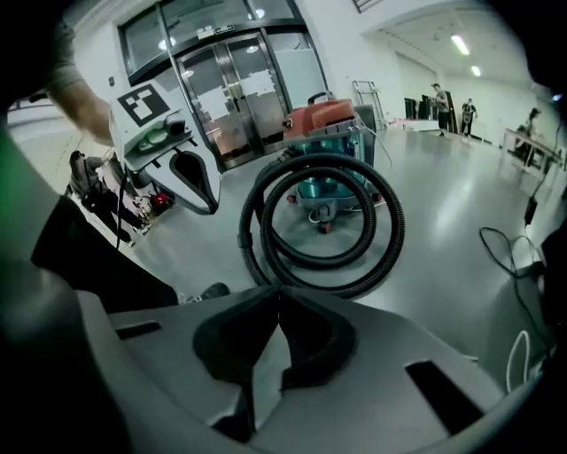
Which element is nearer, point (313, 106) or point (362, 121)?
point (313, 106)

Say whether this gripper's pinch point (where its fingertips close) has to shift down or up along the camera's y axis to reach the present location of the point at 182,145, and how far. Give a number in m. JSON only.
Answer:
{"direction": "up", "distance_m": 0.160}

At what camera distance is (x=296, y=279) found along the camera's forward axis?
0.354m

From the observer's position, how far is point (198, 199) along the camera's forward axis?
0.152 metres

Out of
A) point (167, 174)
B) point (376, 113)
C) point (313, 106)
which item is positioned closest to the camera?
point (167, 174)

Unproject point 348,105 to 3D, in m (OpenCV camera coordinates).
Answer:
(0.234, -0.394, 0.338)

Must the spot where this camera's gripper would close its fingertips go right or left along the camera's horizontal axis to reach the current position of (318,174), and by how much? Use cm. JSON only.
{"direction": "right", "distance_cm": 12.1}

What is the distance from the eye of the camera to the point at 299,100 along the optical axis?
2134mm

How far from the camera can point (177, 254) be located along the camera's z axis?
0.745 meters

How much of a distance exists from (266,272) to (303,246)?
0.550 feet

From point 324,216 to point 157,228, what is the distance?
197.8 centimetres

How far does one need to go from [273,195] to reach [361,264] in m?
0.348

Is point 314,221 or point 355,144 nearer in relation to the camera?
point 355,144

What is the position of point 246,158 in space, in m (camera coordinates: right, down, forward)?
(-0.658, -1.276, 2.520)

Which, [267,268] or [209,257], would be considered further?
[209,257]

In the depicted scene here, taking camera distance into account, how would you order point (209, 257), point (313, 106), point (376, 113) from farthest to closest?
point (376, 113) > point (209, 257) > point (313, 106)

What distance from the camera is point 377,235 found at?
42.3 cm

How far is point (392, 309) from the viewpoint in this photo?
242 mm

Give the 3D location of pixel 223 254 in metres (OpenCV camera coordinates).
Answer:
(-0.270, 0.158, 0.613)

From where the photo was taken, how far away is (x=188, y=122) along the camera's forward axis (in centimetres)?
185.1

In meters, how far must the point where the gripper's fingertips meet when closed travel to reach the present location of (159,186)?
0.173

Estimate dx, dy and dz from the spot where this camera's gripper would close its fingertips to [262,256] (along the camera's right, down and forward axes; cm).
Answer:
(-5.9, 8.5, 40.6)

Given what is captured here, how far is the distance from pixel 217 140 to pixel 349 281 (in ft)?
9.377

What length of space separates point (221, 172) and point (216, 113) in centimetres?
113.3

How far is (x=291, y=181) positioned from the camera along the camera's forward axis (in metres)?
0.390

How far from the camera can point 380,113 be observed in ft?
6.757

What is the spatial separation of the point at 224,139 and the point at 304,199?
2.481 metres
